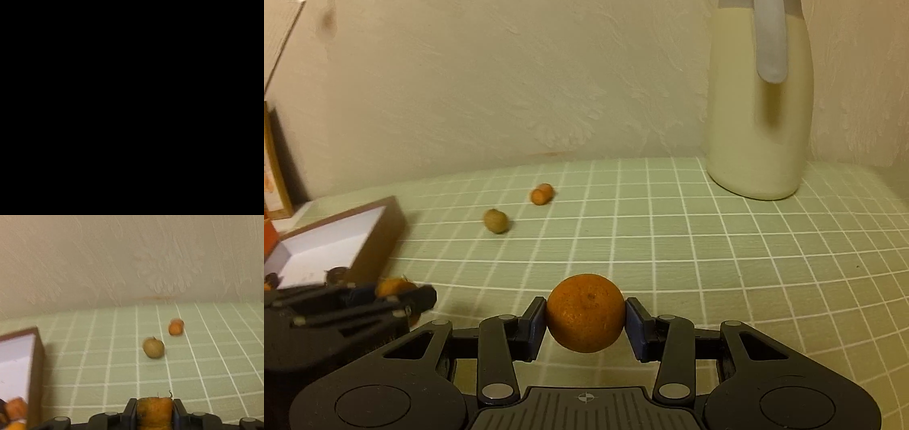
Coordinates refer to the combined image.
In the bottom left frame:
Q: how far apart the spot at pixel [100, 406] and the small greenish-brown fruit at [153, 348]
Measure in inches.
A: 3.9 inches
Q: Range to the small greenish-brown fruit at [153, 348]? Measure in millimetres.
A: It's 286 millimetres away.
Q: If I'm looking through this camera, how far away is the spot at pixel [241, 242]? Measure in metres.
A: I'd say 0.400 metres.
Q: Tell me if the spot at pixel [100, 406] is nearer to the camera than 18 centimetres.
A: no
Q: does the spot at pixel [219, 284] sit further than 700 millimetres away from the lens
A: no
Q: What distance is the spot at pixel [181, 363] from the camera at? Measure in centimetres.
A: I'd estimate 28.4 centimetres.
